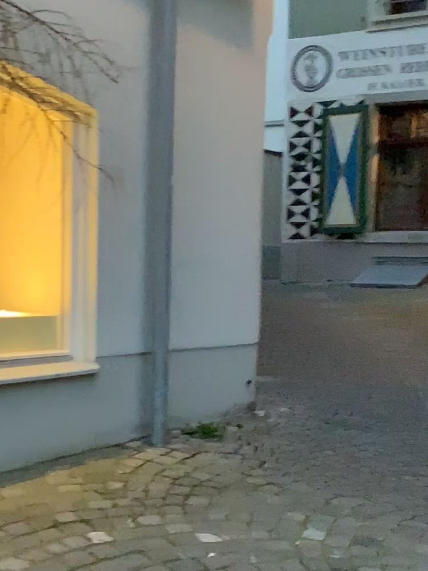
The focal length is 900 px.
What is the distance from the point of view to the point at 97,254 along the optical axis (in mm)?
4199

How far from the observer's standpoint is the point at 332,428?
4713mm

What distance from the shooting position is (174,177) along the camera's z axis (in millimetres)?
4513

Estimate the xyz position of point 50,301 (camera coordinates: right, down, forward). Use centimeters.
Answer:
(-79, 8, 435)

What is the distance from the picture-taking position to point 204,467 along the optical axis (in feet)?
12.9

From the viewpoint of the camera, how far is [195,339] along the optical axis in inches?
186

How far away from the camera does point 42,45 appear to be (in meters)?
3.70

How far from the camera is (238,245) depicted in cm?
502

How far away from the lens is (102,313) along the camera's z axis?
13.9 feet

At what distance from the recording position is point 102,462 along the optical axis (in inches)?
154
